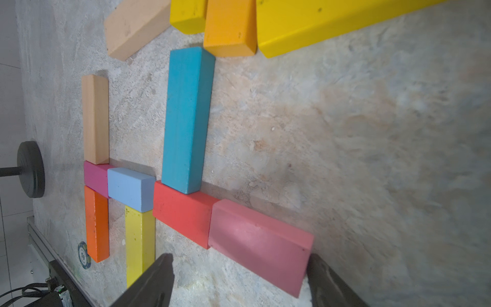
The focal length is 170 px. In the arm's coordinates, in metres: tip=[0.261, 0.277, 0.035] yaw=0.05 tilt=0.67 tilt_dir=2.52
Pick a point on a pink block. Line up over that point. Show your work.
Pink block: at (258, 247)
Spot straight below the gripper: (245, 253)
Error right in the picture ≈ 0.008 m
Error up in the picture ≈ 0.007 m
Picture right, in the arm's axes = (cos(yaw), sin(yaw)) = (cos(0.05), sin(0.05)) = (0.999, 0.050)
Picture up, in the arm's axes = (-sin(yaw), cos(yaw)) = (-0.050, 0.999)
Move = error right × picture right + error up × picture up = 0.008 × (0.999, 0.050) + 0.007 × (-0.050, 0.999) = (0.008, 0.007) m
New position = tip + move = (0.261, 0.277) + (0.008, 0.007) = (0.269, 0.284) m
Length of the move = √(0.008² + 0.007²) = 0.011 m
Already lined up (within 0.02 m)? 0.011 < 0.02, so yes
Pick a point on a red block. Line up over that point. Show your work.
Red block: at (183, 212)
Spot straight below the gripper: (245, 253)
Error right in the picture ≈ -0.050 m
Error up in the picture ≈ 0.014 m
Picture right, in the arm's axes = (cos(yaw), sin(yaw)) = (cos(0.05), sin(0.05)) = (0.999, 0.050)
Picture up, in the arm's axes = (-sin(yaw), cos(yaw)) = (-0.050, 0.999)
Move = error right × picture right + error up × picture up = -0.050 × (0.999, 0.050) + 0.014 × (-0.050, 0.999) = (-0.051, 0.011) m
New position = tip + move = (0.261, 0.277) + (-0.051, 0.011) = (0.210, 0.288) m
Length of the move = √((-0.051)² + 0.011²) = 0.052 m
Already lined up (within 0.02 m)? 0.052 ≥ 0.02, so no
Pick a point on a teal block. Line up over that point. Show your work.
Teal block: at (187, 119)
Spot straight below the gripper: (245, 253)
Error right in the picture ≈ -0.044 m
Error up in the picture ≈ 0.075 m
Picture right, in the arm's axes = (cos(yaw), sin(yaw)) = (cos(0.05), sin(0.05)) = (0.999, 0.050)
Picture up, in the arm's axes = (-sin(yaw), cos(yaw)) = (-0.050, 0.999)
Move = error right × picture right + error up × picture up = -0.044 × (0.999, 0.050) + 0.075 × (-0.050, 0.999) = (-0.048, 0.073) m
New position = tip + move = (0.261, 0.277) + (-0.048, 0.073) = (0.213, 0.350) m
Length of the move = √((-0.048)² + 0.073²) = 0.087 m
Already lined up (within 0.02 m)? 0.087 ≥ 0.02, so no
